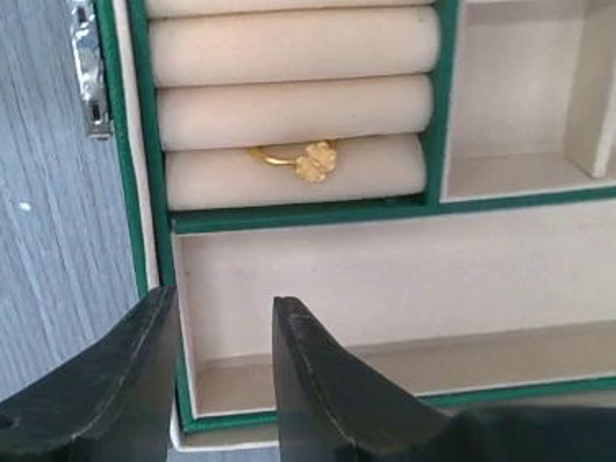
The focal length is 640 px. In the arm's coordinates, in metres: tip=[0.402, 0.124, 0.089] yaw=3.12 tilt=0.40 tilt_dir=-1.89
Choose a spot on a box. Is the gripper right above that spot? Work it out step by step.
Box: at (567, 261)
Where the gripper would land: (210, 246)
Gap right in the picture ≈ 0.109 m
Gap up in the picture ≈ -0.013 m
Picture right, in the arm's axes = (cos(yaw), sin(yaw)) = (cos(3.12), sin(3.12)) = (-1.000, 0.022)
Picture up, in the arm's axes = (-sin(yaw), cos(yaw)) = (-0.022, -1.000)
Move = gap right × picture right + gap up × picture up = 0.109 × (-1.000, 0.022) + (-0.013) × (-0.022, -1.000) = (-0.109, 0.015) m
Target = tip + move = (0.402, 0.124) + (-0.109, 0.015) = (0.293, 0.139) m
Distance to move = √((-0.109)² + 0.015²) = 0.110 m
Lined up (within 0.02 m)? 0.110 ≥ 0.02, so no
